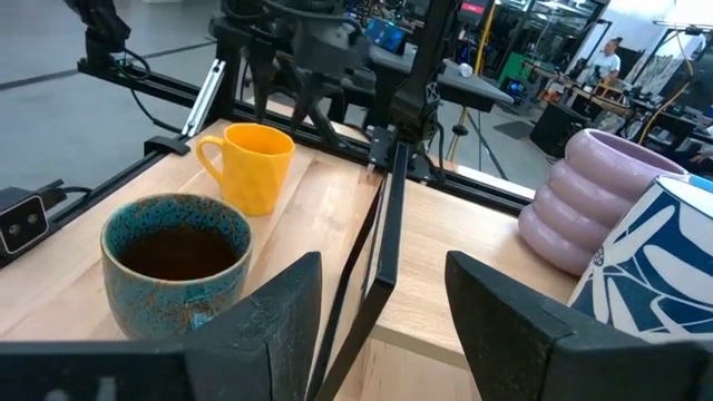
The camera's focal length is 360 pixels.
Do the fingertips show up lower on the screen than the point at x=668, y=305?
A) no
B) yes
A
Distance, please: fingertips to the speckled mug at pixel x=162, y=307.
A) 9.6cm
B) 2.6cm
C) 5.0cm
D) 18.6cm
D
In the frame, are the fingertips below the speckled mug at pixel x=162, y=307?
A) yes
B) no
B
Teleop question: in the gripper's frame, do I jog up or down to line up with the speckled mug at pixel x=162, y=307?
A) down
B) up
A
